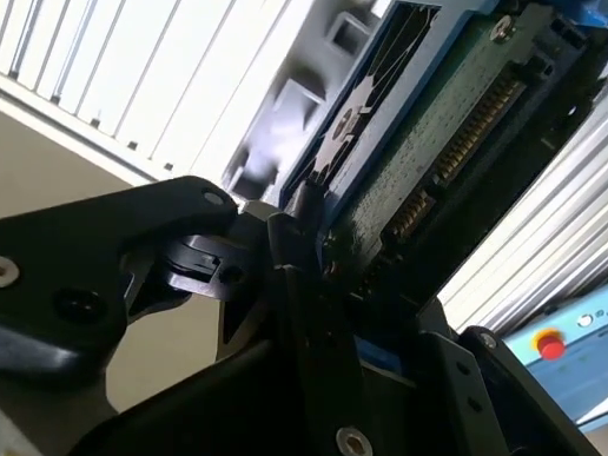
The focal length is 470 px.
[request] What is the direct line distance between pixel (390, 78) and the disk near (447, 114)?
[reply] 4.8 cm
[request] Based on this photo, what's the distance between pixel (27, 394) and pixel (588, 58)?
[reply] 10.9 cm
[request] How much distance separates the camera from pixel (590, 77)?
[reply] 8.7 cm
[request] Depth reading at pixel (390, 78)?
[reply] 14.7 cm
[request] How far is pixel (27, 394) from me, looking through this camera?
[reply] 6.4 cm
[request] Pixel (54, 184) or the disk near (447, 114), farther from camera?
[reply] pixel (54, 184)
